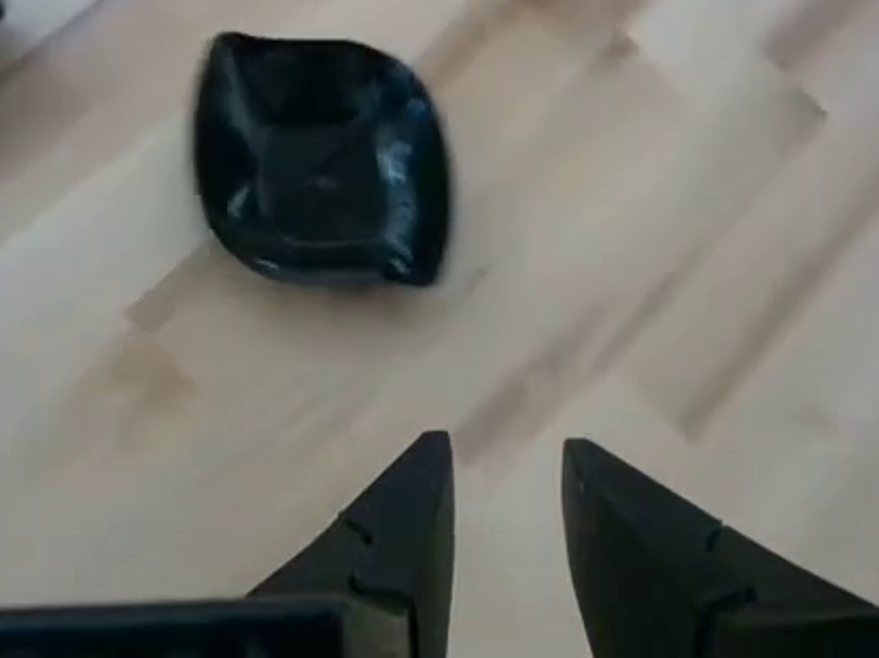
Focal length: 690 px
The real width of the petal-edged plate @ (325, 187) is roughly 3.3 inches.
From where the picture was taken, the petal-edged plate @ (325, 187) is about 9.4 inches away.
